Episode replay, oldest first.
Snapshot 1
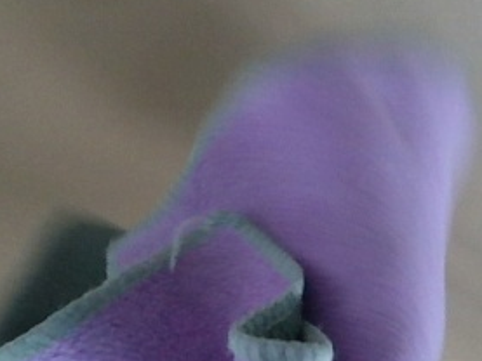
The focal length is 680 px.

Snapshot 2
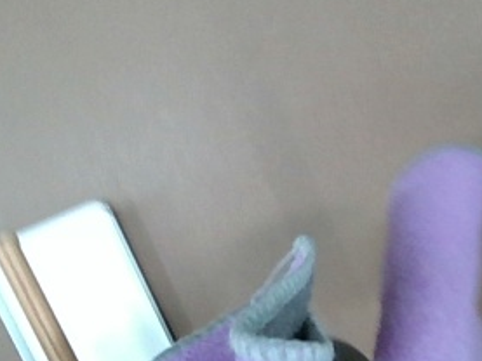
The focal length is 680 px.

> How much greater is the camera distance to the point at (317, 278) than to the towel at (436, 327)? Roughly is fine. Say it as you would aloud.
Eleven inches.
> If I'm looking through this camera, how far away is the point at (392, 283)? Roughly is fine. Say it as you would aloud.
Nine inches.
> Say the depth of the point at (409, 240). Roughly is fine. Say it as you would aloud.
Ten inches.
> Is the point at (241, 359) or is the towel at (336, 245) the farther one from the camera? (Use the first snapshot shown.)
The towel at (336, 245).
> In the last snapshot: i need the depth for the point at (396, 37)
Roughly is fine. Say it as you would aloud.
Seventeen inches.
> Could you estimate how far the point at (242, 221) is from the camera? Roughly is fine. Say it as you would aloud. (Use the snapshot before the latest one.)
Eight inches.
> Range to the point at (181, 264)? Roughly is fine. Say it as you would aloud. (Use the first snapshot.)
Eight inches.
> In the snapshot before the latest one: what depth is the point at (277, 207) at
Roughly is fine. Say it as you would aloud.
Eight inches.
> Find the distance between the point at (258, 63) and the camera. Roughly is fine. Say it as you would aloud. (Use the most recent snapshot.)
Eighteen inches.
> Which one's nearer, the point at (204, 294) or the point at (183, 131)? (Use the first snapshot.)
The point at (204, 294).
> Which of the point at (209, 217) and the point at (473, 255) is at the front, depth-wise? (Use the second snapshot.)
The point at (473, 255).
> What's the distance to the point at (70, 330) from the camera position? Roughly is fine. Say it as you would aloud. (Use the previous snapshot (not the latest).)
Nine inches.
